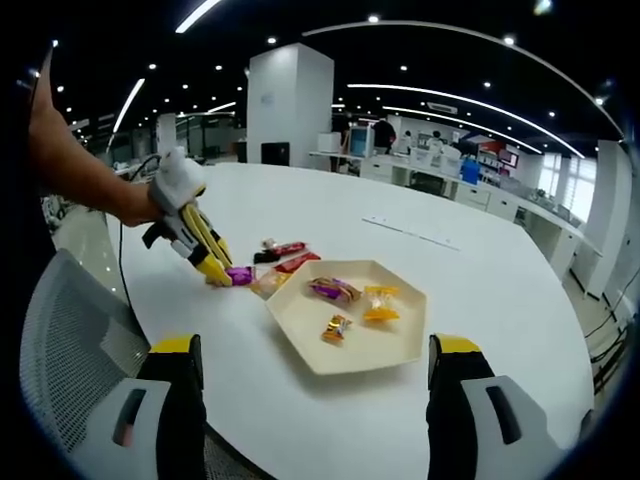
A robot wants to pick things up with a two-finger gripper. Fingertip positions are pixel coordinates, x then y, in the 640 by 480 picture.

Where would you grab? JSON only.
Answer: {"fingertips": [[261, 251], [281, 263]]}

